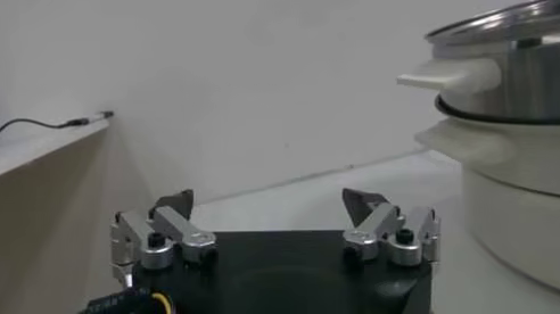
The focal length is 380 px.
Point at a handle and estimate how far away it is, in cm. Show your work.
Position in the image: (462, 76)
Endpoints: (397, 78), (500, 75)
Size in pixels = sqrt((500 - 397)**2 + (78 - 75)**2) = 103 px
Real size ~ 8.3 cm
Depth = focal length * real size / size in pixels = 380 * 8.3 / 103 = 30.6 cm
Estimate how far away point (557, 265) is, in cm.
28.2
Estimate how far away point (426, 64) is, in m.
0.349
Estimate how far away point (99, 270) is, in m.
0.798
